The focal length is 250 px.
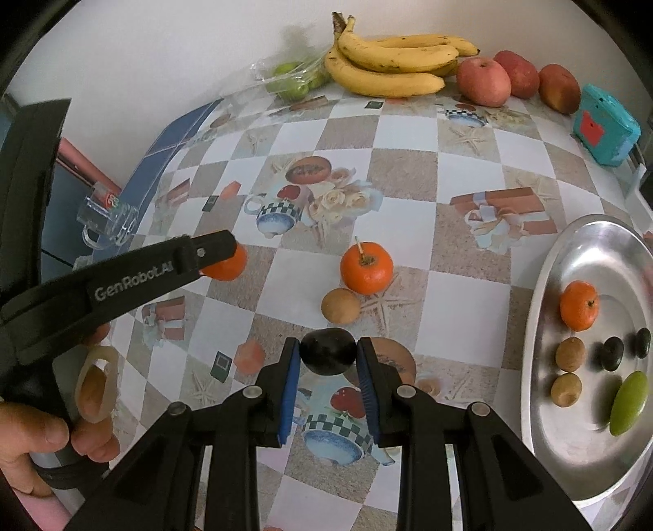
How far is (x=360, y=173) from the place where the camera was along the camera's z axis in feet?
0.724

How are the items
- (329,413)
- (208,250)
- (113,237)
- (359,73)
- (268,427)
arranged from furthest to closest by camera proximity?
(113,237) → (359,73) → (329,413) → (208,250) → (268,427)

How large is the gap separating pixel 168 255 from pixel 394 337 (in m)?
0.145

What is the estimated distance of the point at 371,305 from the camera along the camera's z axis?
0.586 ft

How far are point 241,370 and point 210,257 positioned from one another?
10.4 cm

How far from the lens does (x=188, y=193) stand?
0.310 meters

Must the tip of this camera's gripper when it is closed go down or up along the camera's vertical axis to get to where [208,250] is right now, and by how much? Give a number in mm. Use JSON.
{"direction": "up", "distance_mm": 54}

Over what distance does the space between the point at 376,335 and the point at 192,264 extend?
129mm

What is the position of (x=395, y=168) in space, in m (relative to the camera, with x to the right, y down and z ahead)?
(0.065, -0.105, 0.210)

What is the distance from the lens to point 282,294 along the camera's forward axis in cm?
20.5

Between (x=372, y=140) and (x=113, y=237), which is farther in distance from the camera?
(x=113, y=237)

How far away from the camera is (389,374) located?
3.58 inches

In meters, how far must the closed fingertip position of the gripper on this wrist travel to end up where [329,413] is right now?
0.063

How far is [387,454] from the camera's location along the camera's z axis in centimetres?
13.7

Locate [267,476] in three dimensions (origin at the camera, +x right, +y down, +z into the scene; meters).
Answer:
(-0.046, 0.158, 0.153)

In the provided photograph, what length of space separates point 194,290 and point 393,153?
246mm

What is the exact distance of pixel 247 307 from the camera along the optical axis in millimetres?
211

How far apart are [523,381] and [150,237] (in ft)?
1.487

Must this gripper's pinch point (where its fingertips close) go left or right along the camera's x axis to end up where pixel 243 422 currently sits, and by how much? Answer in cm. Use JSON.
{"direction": "left", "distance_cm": 2.5}

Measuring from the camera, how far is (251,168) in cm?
27.7

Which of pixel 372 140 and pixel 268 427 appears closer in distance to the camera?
pixel 268 427

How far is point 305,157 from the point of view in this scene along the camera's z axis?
252 mm

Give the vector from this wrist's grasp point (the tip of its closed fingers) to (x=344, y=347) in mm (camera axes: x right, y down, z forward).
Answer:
(8, -6, -16)

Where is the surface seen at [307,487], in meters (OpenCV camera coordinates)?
(-0.013, 0.157, 0.142)

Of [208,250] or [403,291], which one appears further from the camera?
[403,291]

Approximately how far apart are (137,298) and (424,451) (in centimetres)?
9.5

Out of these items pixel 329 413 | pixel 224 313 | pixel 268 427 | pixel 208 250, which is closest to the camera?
pixel 268 427
